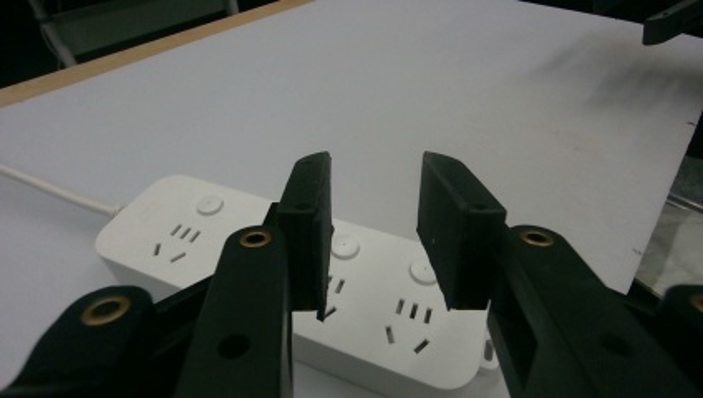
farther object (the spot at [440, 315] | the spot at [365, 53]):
The spot at [365, 53].
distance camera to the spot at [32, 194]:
26.5 cm.
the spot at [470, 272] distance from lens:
8.3 cm.
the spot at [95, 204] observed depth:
22.6 cm.
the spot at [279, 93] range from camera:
36.7 cm.
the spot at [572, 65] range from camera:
40.3 cm.
